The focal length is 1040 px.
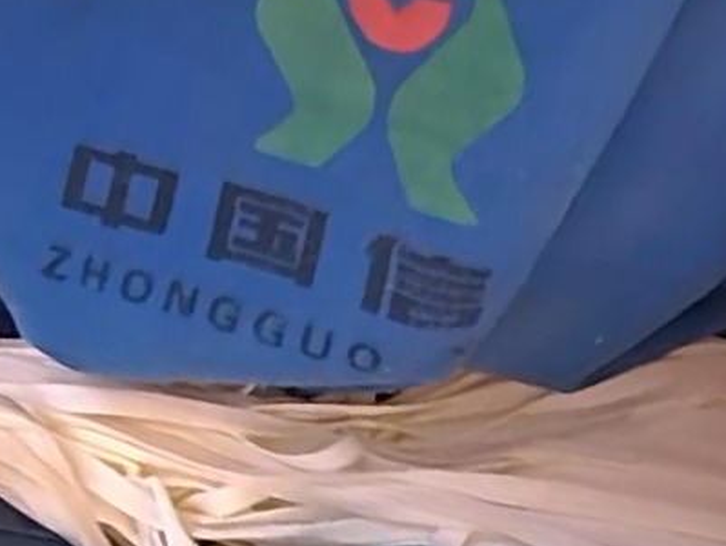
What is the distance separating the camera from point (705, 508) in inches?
11.74

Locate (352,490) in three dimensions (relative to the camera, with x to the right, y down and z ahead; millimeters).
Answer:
(-3, 61, 291)

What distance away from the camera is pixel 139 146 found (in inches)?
10.21

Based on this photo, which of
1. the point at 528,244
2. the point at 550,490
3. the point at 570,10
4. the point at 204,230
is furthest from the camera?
the point at 550,490

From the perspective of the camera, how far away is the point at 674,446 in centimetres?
31.2

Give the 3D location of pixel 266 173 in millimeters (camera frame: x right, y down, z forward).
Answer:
(-23, -23, 250)

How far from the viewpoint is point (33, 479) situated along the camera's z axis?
28.9cm

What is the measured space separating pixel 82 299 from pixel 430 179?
0.10m

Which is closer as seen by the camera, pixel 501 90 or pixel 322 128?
pixel 501 90

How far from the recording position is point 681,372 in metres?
0.33

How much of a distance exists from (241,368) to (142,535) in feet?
0.23

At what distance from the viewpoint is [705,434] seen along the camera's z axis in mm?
316

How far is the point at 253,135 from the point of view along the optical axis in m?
0.25

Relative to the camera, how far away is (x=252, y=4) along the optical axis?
0.24 meters

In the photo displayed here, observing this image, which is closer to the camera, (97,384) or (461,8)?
(461,8)

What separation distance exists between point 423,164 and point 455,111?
0.01m

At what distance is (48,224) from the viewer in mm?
266

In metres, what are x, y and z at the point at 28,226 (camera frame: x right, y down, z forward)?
(-0.087, -0.012, 0.269)

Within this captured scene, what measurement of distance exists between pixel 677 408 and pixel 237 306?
145mm

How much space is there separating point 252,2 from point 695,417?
18.2cm

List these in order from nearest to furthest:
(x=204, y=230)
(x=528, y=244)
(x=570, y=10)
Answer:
(x=570, y=10)
(x=528, y=244)
(x=204, y=230)

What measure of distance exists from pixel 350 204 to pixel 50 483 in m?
0.12

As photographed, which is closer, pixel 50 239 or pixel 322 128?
pixel 322 128
